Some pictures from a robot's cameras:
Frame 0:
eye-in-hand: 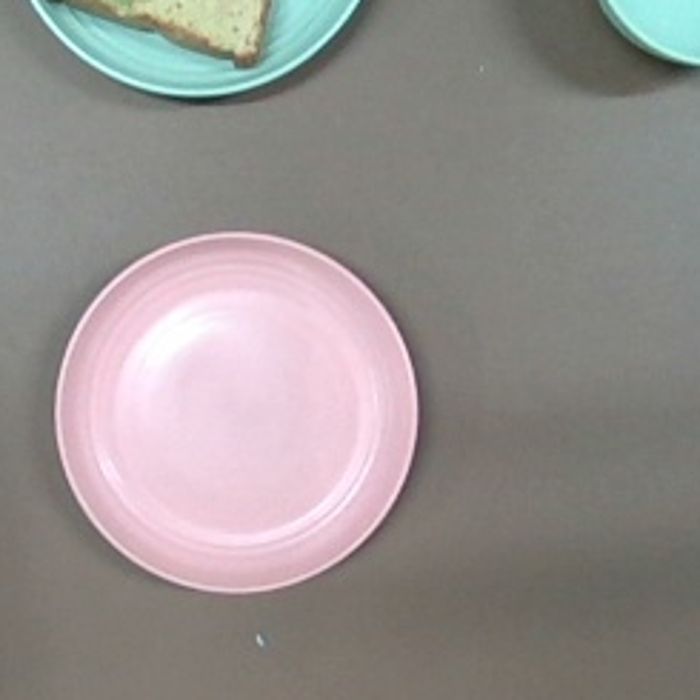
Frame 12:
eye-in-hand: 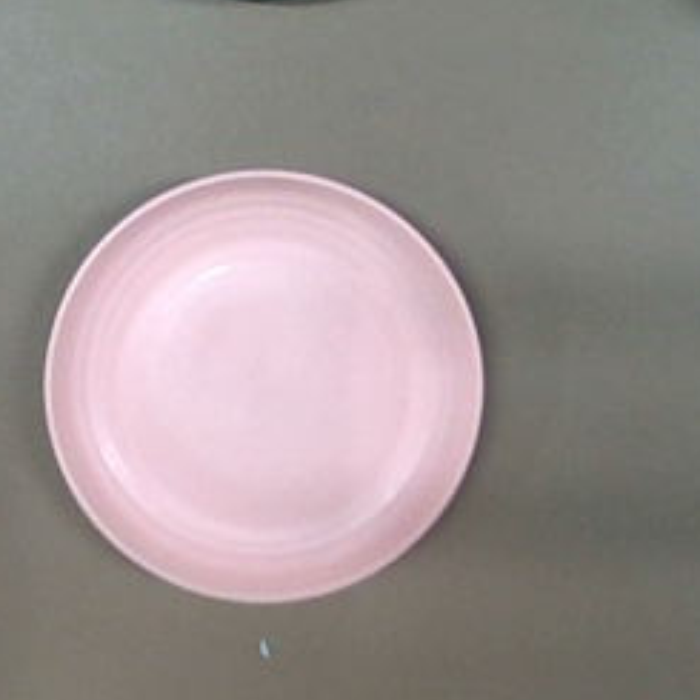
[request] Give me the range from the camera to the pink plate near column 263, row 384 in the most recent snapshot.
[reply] 52.2 centimetres.
